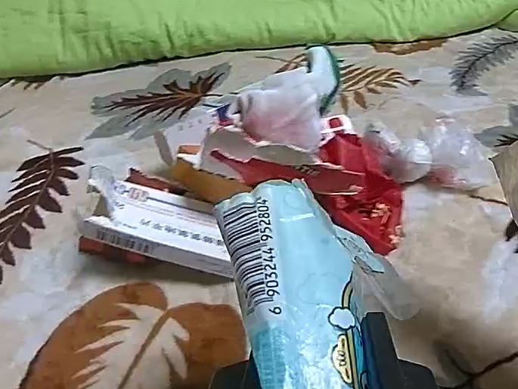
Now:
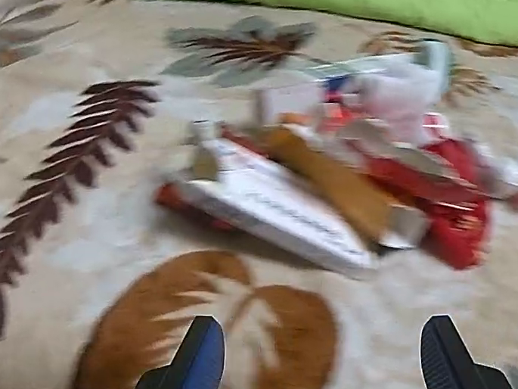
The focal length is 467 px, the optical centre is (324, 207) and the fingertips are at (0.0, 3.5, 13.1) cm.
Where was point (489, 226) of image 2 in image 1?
[402, 209]
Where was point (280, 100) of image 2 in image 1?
[179, 135]
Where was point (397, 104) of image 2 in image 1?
[277, 114]
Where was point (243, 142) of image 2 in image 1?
[152, 182]
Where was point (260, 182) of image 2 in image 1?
[157, 211]
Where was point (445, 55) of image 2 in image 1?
[325, 56]
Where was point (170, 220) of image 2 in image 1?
[94, 263]
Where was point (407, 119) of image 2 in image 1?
[292, 124]
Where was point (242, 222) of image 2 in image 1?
[145, 250]
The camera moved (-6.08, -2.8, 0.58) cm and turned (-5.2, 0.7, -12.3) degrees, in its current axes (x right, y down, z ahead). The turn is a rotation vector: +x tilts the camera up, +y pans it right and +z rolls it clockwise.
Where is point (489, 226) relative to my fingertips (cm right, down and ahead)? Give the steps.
Match in image 1: (402, 209)
Lens distortion: too large to triangulate
Estimated depth ≈ 29.5 cm
Right of the camera ≈ 10.9 cm
Down from the camera ≈ 1.3 cm
Offset = (right, down, depth) - fingertips = (10.9, 1.3, 29.5) - (0.0, 3.5, 13.1) = (10.9, -2.2, 16.4) cm
Between the fingers? no
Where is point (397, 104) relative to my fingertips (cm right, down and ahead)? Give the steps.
Match in image 1: (277, 114)
Lens distortion: small
Without the rotation = (277, 114) rotated by (5.2, -0.7, 12.3) degrees = (296, 60)
Disparity in x = 296 - 397 = -101 px
Pixels from centre = 296 - 324 = -28 px
Depth = (focal length × move right - pixels from centre × move ahead) / disparity = (467 × (-6.08) - (-28) × 0.58) / (-101) = (-2839.36 - (-16.24)) / (-101) = -2823.12 / (-101) = 28.0 cm
Right of the camera ≈ 4.5 cm
Down from the camera ≈ -6.3 cm
Offset = (right, down, depth) - fingertips = (4.5, -6.3, 28.0) - (0.0, 3.5, 13.1) = (4.5, -9.8, 14.9) cm
Between the fingers? no
